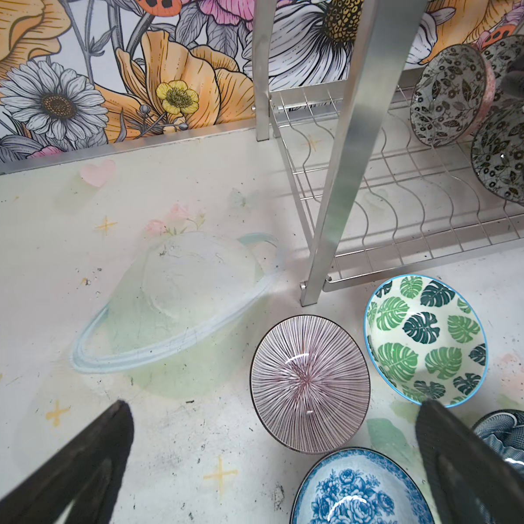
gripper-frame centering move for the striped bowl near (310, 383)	4 cm right; 17 cm down.
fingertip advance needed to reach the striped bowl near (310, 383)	16 cm.
